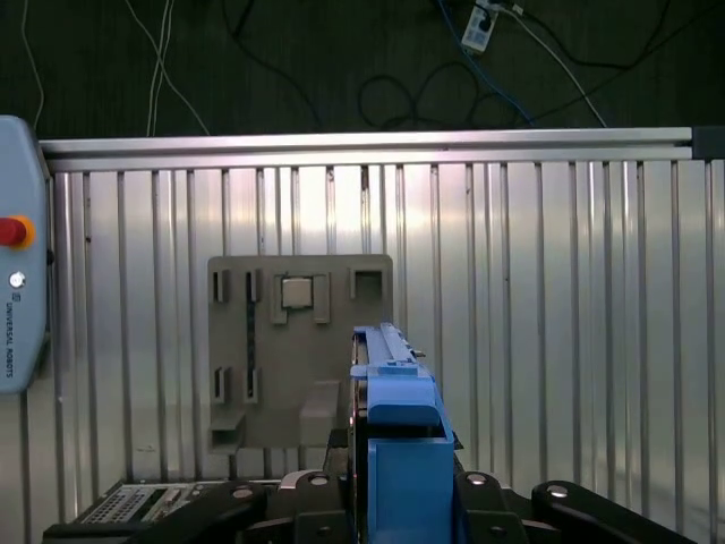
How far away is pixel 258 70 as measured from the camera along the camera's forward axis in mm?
1342

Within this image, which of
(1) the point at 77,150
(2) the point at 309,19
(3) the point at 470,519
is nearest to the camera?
(3) the point at 470,519

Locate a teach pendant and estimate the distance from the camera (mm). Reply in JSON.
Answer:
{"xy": [17, 295], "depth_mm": 472}

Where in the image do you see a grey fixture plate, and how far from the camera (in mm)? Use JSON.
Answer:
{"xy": [300, 341], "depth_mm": 506}

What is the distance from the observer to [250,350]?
497 mm

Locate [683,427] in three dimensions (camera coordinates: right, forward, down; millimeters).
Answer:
(379, 519, 176)

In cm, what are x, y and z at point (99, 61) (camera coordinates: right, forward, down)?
(-79.6, 135.6, -65.7)

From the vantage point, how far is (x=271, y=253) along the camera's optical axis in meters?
0.515

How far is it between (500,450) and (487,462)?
0.067 ft

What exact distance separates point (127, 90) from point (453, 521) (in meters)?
1.573

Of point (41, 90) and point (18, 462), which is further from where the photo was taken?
point (41, 90)

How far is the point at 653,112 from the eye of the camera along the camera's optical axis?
1.362 meters

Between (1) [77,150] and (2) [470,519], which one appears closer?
(2) [470,519]

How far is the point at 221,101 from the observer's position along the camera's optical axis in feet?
4.416

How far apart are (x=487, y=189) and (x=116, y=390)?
19.16 inches

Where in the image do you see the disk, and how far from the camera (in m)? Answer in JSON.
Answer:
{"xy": [395, 414], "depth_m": 0.118}

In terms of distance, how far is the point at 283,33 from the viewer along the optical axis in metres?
1.338

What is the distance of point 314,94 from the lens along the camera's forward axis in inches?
52.87

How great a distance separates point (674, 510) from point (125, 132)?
1.543 meters

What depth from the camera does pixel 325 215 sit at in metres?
0.515
